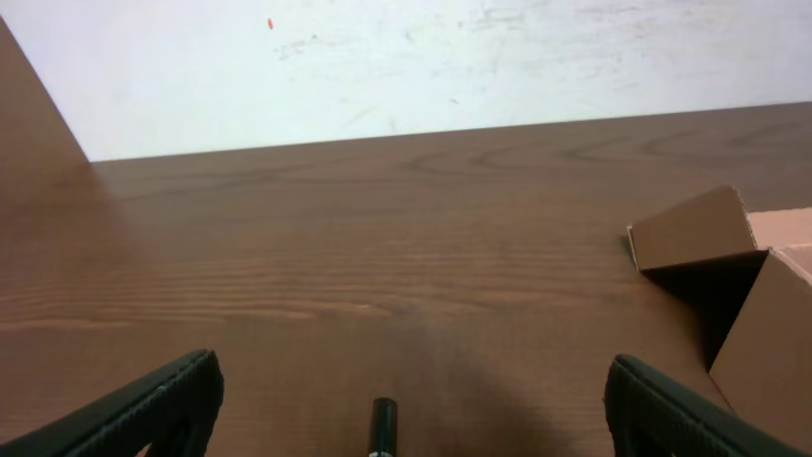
Seen from the wrist camera, the box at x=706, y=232 is offset from the fingertips by 17.6 centimeters right.
Measured from the camera, the box is 24.1 centimeters away.
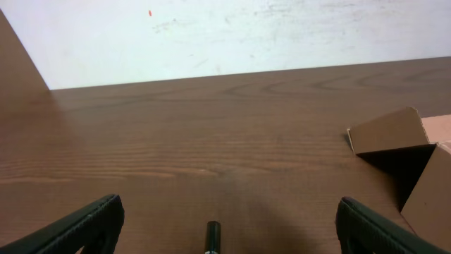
Seen from the wrist camera, the box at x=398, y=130 is offset from the fingertips by 17.5 centimeters right.
Measured from the camera, the box is 23.2 centimeters away.
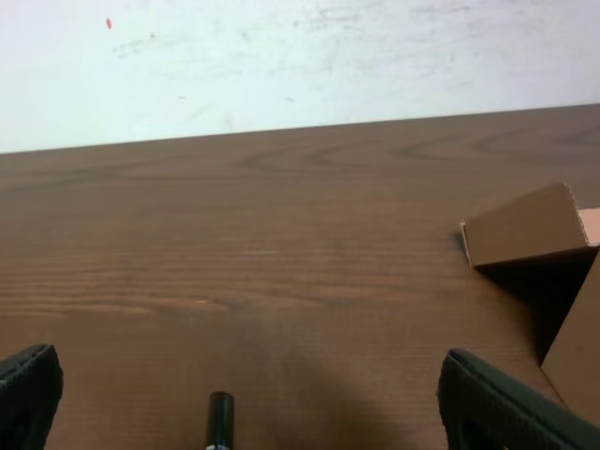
Seen from the wrist camera, the box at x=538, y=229 is offset from the fingertips by 17.6 centimeters right.
Measured from the camera, the box is 24.1 centimeters away.
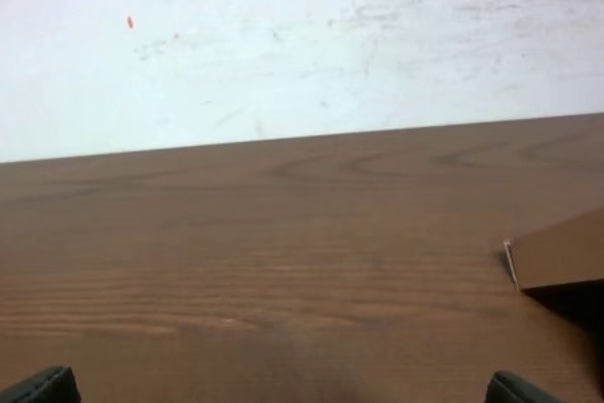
Seen from the wrist camera, the box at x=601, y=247 is offset from the fingertips by 17.5 centimeters right.
Measured from the camera, the box is 23.2 centimeters away.
